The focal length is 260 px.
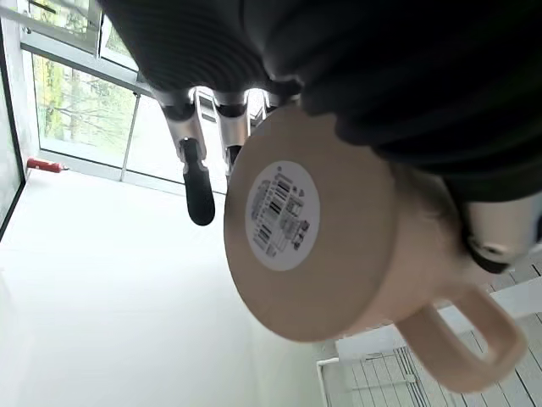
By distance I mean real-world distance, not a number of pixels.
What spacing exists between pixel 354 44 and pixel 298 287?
0.223 feet

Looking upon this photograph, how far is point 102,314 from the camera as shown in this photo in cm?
127.1

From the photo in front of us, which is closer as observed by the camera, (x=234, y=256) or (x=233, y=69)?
(x=233, y=69)

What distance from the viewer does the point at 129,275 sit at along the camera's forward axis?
58.85 inches

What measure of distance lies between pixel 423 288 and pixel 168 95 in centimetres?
11.5

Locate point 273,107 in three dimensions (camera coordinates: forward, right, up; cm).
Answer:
(12.9, 0.0, 5.3)

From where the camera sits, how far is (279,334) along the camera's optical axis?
0.099 metres

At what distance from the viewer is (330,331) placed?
0.083 metres

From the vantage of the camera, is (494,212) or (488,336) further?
(488,336)

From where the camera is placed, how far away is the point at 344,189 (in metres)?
0.080

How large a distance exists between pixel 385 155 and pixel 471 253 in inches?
1.91

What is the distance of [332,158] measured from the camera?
8.4 centimetres

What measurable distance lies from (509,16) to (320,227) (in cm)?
6.0

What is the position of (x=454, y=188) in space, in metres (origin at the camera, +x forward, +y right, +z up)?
(0.069, 0.047, 0.007)

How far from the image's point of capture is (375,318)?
8.1 cm

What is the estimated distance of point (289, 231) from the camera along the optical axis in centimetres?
9.2

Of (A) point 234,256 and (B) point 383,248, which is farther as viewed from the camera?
(A) point 234,256
